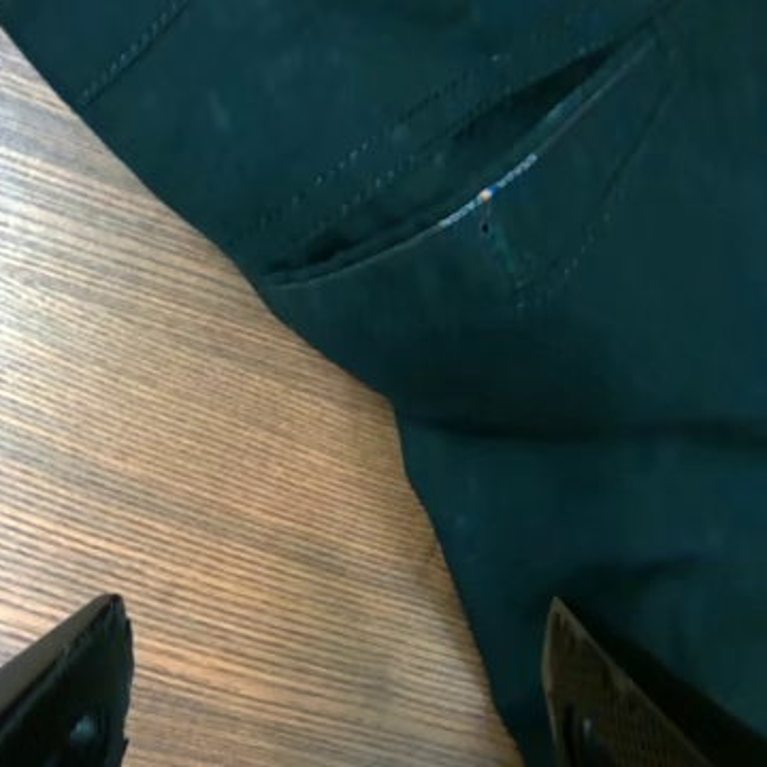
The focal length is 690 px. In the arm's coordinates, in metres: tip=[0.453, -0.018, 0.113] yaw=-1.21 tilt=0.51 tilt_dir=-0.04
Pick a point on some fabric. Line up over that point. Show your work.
Fabric: at (629, 222)
Going straight down, the gripper lands at: (256, 496)
Offset right in the image ≈ 0.079 m
Offset up in the image ≈ 0.073 m
Image right, in the arm's axes = (cos(yaw), sin(yaw)) = (cos(-1.21), sin(-1.21)) = (0.353, -0.936)
Image up, in the arm's axes = (-sin(yaw), cos(yaw)) = (0.936, 0.353)
Move = offset right × image right + offset up × image up = 0.079 × (0.353, -0.936) + 0.073 × (0.936, 0.353) = (0.096, -0.048) m
New position = tip + move = (0.453, -0.018) + (0.096, -0.048) = (0.549, -0.066) m
Length of the move = √(0.096² + (-0.048)²) = 0.107 m
Already lined up (within 0.02 m)? 0.107 ≥ 0.02, so no
